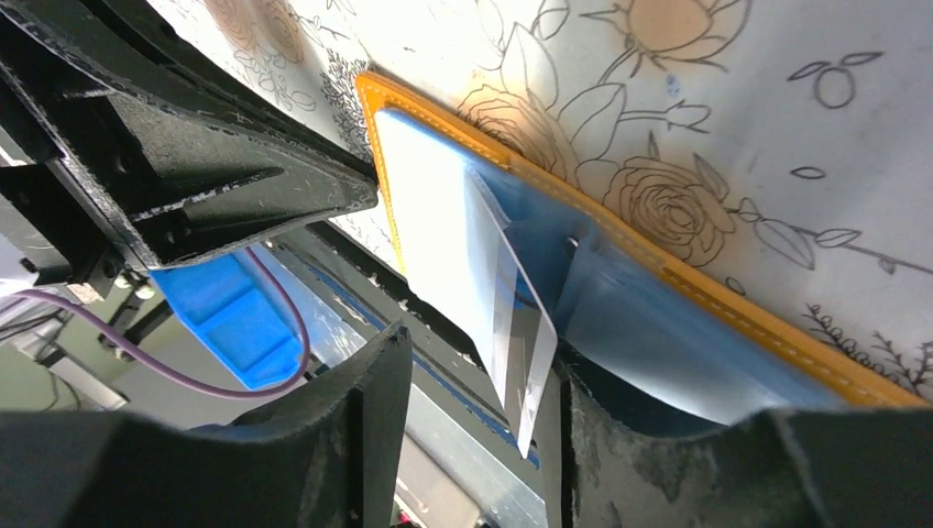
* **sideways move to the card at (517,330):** right by 0.014 metres
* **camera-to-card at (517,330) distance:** 0.131 metres
